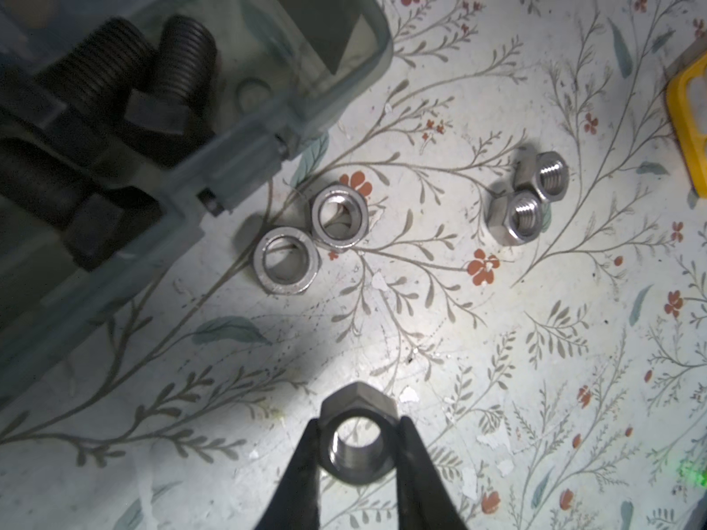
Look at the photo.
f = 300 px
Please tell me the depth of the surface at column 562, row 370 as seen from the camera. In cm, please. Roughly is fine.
17
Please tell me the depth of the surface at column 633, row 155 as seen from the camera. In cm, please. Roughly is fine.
18
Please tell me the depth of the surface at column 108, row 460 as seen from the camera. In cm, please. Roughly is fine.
10
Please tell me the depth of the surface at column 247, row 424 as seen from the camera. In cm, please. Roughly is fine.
12
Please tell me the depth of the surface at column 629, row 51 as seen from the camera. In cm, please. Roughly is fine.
18
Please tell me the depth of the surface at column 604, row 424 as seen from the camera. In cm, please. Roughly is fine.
18
